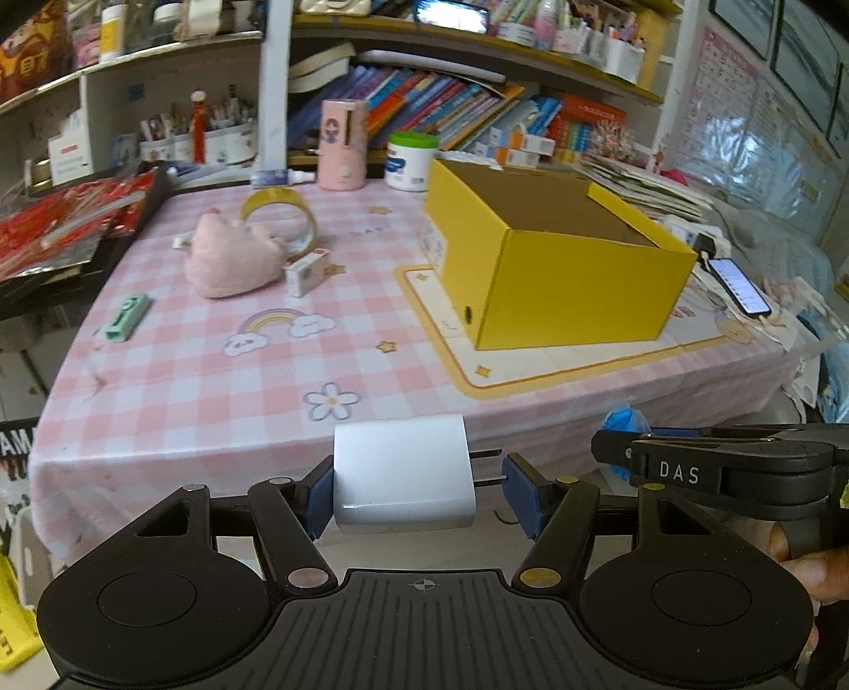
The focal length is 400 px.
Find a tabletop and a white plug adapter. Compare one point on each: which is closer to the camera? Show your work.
Tabletop: pixel (213, 404), depth ~ 27.5 cm
White plug adapter: pixel (404, 475), depth ~ 13.1 cm
Compare the depths: 13.1 < 27.5
Closer to the camera: white plug adapter
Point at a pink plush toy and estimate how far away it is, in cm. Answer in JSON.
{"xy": [234, 260], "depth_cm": 34.2}
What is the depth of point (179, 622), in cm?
4.2
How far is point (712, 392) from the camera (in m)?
0.47
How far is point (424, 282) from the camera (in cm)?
44.1
